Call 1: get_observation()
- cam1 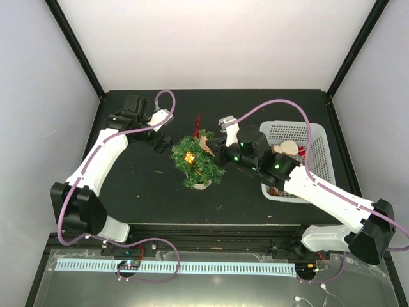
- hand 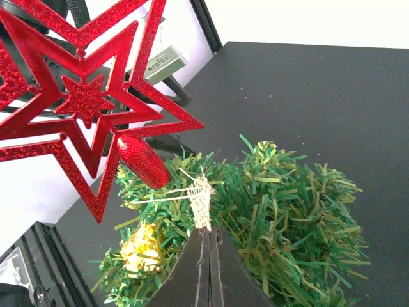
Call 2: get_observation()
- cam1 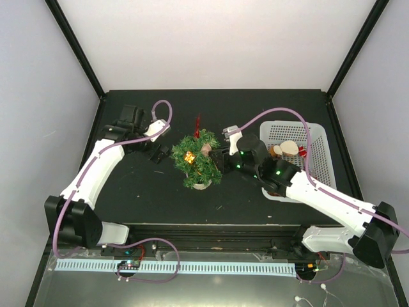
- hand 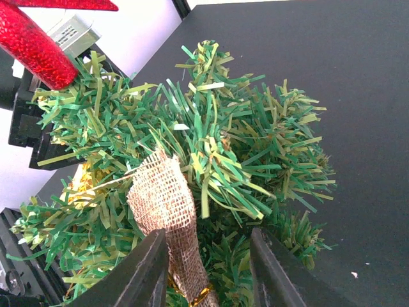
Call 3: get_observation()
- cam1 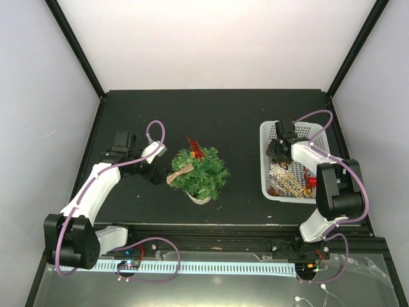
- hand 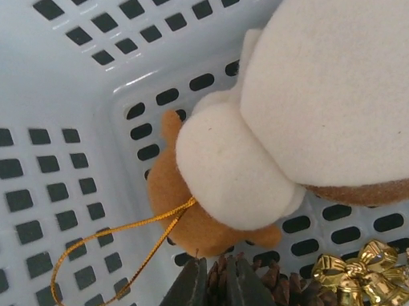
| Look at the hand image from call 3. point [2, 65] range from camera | 102 millimetres |
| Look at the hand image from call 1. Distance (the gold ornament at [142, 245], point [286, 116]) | 422 millimetres |
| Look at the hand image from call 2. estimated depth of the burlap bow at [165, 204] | 93 millimetres |
